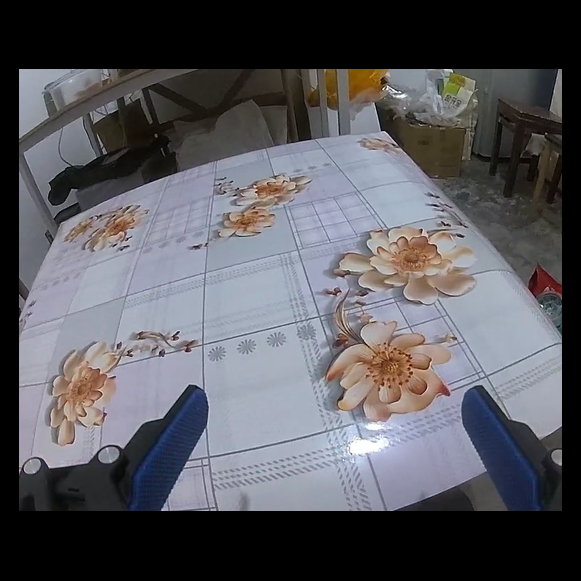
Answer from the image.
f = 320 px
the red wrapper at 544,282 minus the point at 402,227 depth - 13.8 cm
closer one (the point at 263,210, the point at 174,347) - the point at 174,347
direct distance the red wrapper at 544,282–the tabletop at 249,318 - 55.8 cm
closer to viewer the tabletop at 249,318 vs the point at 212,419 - the point at 212,419
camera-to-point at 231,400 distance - 21.5 cm
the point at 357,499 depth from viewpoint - 15.2 cm
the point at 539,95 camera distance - 115.5 cm
